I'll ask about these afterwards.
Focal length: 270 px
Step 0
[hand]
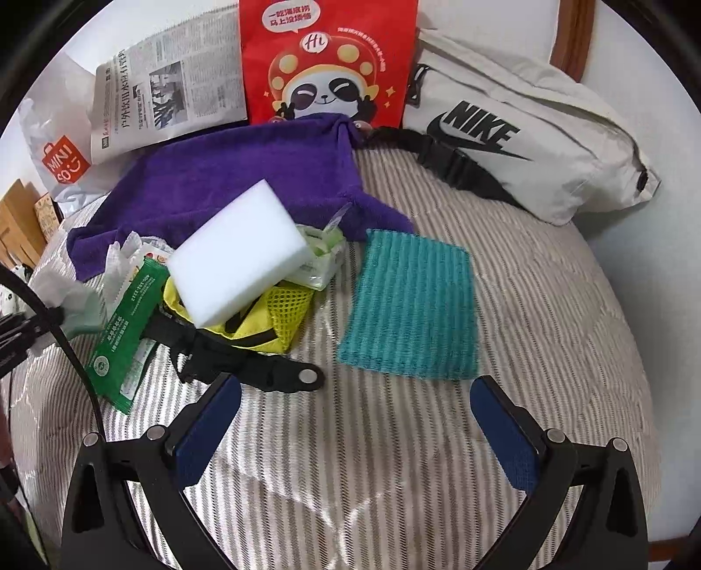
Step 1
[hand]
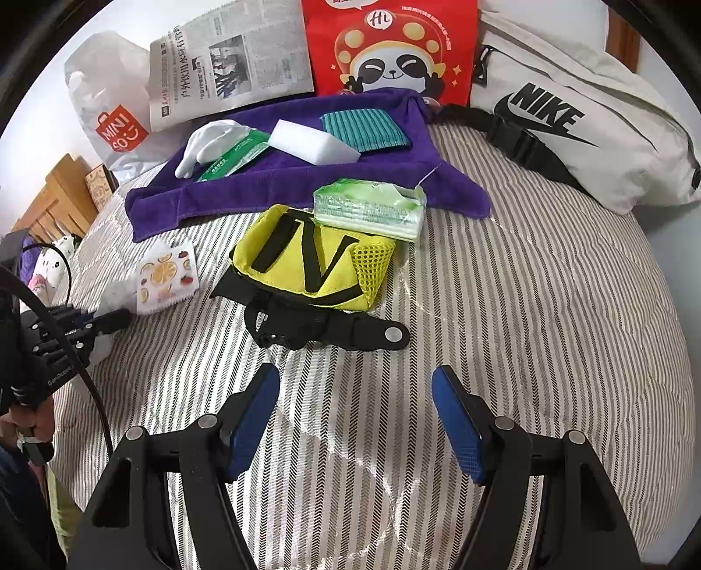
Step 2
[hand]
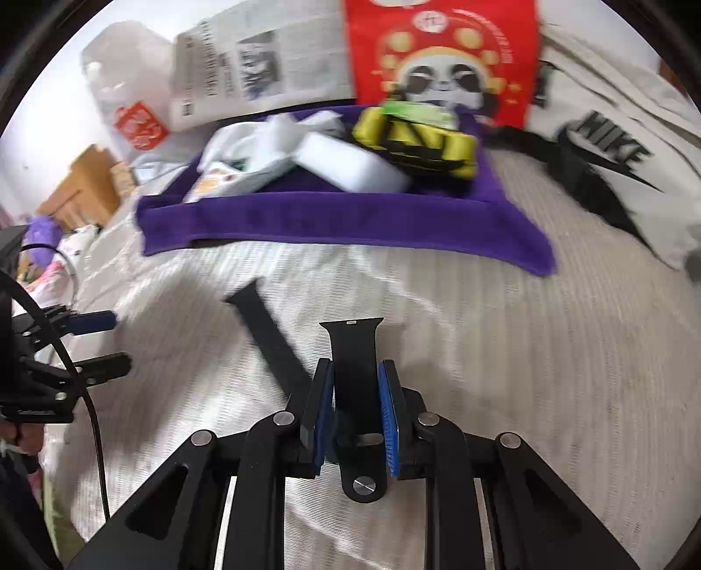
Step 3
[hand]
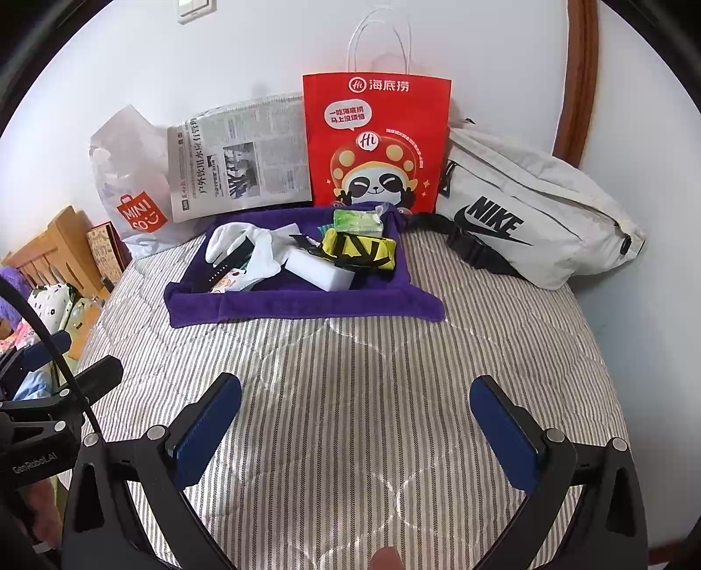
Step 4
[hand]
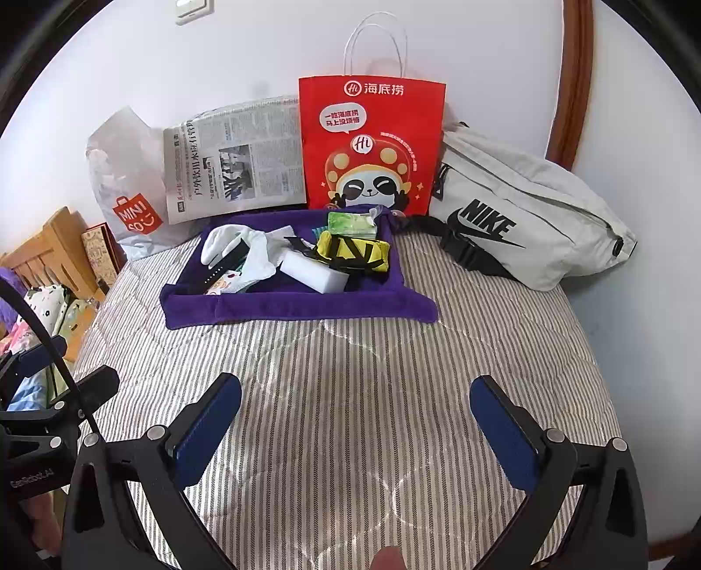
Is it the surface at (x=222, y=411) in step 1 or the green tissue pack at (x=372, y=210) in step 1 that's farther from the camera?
Of the pair the surface at (x=222, y=411) in step 1 and the green tissue pack at (x=372, y=210) in step 1, the one farther out is the green tissue pack at (x=372, y=210) in step 1.
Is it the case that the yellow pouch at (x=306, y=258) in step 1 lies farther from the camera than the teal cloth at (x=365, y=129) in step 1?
no
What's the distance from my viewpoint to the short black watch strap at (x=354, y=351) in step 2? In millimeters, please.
Measured from the camera, the short black watch strap at (x=354, y=351) in step 2 is 131 mm away.
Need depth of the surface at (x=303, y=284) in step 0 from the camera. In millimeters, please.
Relative to the camera, the surface at (x=303, y=284) in step 0 sits at a depth of 171 mm.
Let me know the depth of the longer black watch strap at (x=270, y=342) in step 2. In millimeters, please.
The longer black watch strap at (x=270, y=342) in step 2 has a depth from the camera of 157 mm.
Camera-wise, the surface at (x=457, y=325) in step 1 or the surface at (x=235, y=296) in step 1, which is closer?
Of the surface at (x=457, y=325) in step 1 and the surface at (x=235, y=296) in step 1, the camera is closer to the surface at (x=457, y=325) in step 1.
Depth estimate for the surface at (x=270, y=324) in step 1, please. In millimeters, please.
The image puts the surface at (x=270, y=324) in step 1 at a depth of 165 mm.
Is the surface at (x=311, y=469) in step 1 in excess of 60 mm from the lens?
yes
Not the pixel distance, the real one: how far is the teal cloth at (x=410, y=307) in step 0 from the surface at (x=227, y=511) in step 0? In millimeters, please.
The straight-line distance between the teal cloth at (x=410, y=307) in step 0 and the surface at (x=227, y=511) in step 0 is 177 mm.
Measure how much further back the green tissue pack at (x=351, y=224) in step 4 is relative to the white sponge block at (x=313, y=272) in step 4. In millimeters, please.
Relative to the white sponge block at (x=313, y=272) in step 4, the green tissue pack at (x=351, y=224) in step 4 is further back by 68 mm.
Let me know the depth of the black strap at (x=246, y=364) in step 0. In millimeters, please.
The z-distance from the camera to the black strap at (x=246, y=364) in step 0 is 157 mm.
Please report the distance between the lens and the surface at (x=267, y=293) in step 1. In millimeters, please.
The surface at (x=267, y=293) in step 1 appears at a camera distance of 181 mm.
